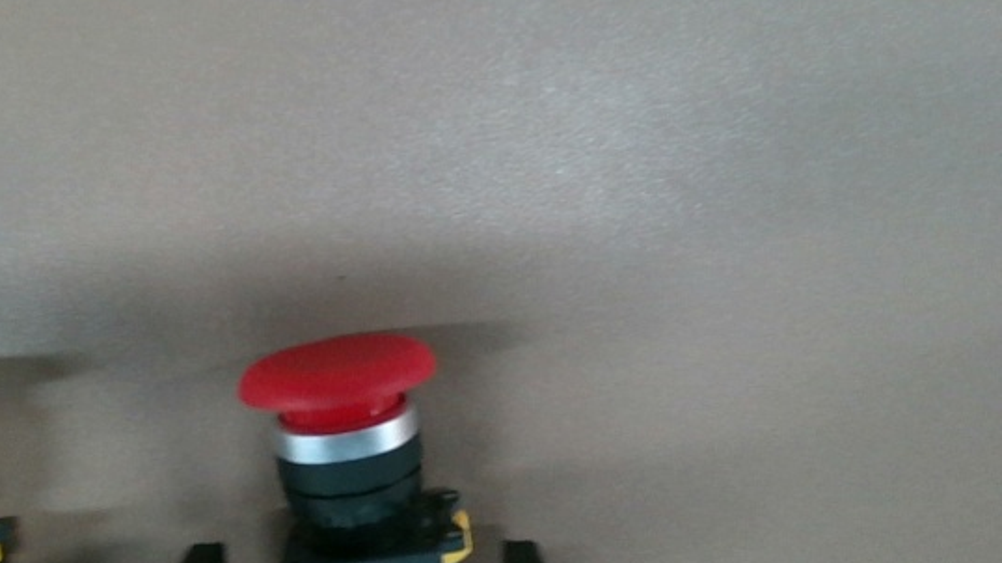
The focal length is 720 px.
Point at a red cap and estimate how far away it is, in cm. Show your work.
Pixel: (341, 383)
Opposite edges: (246, 403), (434, 365)
Size in pixels = sqrt((434 - 246)**2 + (403 - 365)**2) = 192 px
Actual size ~ 3.8 cm
Depth = focal length * actual size / size in pixels = 720 * 3.8 / 192 = 14.2 cm
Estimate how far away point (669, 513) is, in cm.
16.3
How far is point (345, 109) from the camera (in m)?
0.154
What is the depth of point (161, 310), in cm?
16.0
